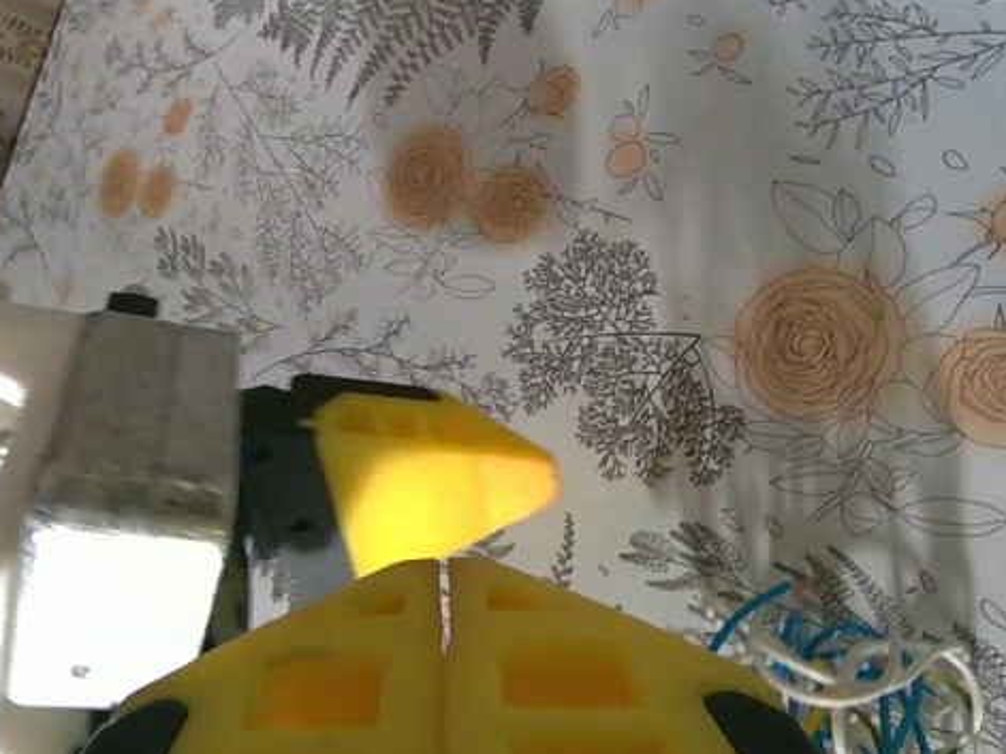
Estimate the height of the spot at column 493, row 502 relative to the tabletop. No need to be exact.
It's 0.04 metres up.
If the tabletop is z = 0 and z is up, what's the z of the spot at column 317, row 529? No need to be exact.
Its height is 0.07 metres.
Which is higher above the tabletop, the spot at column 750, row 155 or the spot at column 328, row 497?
It's the spot at column 328, row 497.
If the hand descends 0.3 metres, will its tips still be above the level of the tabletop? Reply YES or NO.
NO
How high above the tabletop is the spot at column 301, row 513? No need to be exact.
It's 0.08 metres up.
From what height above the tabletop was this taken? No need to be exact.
The camera is at 0.22 metres.
